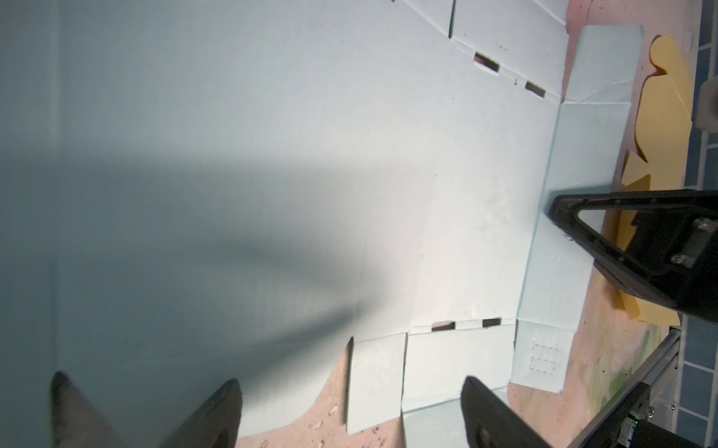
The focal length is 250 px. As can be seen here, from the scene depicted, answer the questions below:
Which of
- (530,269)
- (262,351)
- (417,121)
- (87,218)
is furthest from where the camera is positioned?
(530,269)

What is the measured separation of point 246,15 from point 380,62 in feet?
0.191

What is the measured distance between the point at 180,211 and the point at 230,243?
19mm

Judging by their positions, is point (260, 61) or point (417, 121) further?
point (417, 121)

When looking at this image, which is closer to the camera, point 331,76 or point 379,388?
point 331,76

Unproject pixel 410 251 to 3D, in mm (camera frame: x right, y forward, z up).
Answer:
(34, 139, -4)

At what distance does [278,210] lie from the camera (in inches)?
4.11

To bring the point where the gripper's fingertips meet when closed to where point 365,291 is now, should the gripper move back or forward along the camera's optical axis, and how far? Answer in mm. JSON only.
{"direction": "forward", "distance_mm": 35}

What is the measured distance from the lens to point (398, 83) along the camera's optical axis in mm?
123

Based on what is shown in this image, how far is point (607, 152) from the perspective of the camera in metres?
0.176

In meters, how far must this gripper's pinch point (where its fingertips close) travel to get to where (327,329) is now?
0.031

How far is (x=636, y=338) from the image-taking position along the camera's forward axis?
0.360 metres

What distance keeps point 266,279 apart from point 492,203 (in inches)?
5.87

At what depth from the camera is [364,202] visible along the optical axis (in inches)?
4.81

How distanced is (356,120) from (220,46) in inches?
2.23

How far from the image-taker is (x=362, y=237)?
12.4 centimetres

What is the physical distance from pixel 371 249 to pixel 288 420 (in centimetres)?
8.4

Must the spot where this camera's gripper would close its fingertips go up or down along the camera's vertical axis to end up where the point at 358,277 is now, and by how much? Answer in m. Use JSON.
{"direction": "up", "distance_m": 0.035}

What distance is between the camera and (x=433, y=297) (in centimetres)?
15.2

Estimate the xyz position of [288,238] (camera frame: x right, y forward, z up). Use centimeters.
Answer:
(-2.6, 10.8, 0.2)

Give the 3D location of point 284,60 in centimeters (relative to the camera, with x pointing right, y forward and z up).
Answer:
(-2.6, 9.9, 6.8)

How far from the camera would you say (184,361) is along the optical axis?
0.309 ft

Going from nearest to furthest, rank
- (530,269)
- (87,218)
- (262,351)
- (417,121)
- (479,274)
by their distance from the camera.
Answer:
(87,218) → (262,351) → (417,121) → (479,274) → (530,269)

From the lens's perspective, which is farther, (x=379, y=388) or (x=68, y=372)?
(x=379, y=388)

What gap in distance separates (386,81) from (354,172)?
4.5cm

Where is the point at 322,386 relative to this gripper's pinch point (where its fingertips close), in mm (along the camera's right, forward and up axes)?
(-12, 29, -14)

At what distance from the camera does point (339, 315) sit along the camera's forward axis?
0.123 meters
